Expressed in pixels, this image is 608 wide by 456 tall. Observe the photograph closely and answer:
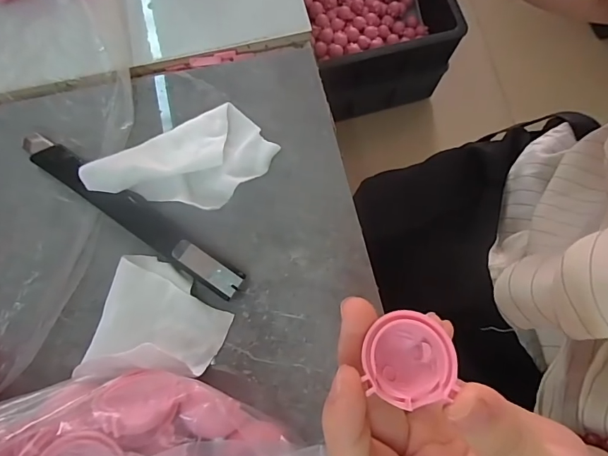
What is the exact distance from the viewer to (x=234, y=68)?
23.1 cm

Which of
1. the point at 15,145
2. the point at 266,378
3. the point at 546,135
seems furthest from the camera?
the point at 546,135

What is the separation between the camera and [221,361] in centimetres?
19.3

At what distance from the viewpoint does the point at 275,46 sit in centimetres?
24.1

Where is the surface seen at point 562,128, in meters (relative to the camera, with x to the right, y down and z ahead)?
(0.222, -0.085, 0.364)

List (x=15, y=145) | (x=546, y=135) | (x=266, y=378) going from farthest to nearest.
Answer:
(x=546, y=135)
(x=15, y=145)
(x=266, y=378)

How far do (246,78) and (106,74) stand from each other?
76mm

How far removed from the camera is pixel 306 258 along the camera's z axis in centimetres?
20.8

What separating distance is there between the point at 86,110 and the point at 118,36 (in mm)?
46

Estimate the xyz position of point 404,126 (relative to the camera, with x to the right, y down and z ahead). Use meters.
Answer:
(0.256, -0.260, 1.075)

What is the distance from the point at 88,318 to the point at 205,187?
0.08 metres

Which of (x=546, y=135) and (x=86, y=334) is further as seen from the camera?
(x=546, y=135)

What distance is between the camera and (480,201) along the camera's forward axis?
385mm

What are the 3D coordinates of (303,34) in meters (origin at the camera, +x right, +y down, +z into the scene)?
(0.000, -0.109, 0.237)

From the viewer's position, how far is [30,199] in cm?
20.9

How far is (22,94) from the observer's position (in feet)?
0.73

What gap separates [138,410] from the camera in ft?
0.49

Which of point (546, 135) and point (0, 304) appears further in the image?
point (546, 135)

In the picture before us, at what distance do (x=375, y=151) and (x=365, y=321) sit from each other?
94.6 cm

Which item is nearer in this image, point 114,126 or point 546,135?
point 114,126

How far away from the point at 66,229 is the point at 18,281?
0.03m

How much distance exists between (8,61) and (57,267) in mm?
119

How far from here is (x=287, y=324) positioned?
20.0 centimetres
